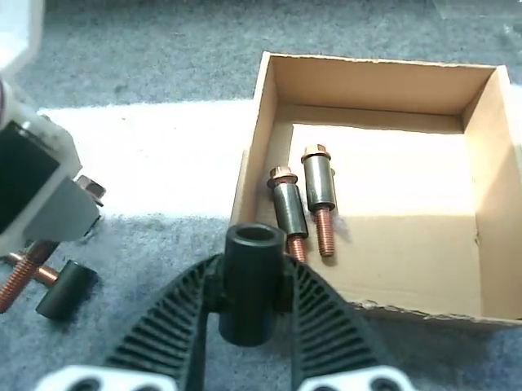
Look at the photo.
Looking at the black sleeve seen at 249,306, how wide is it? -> Somewhere near 18 millimeters.
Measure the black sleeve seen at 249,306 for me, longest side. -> close to 39 millimeters
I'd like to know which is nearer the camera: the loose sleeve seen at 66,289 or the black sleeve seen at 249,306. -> I'd say the black sleeve.
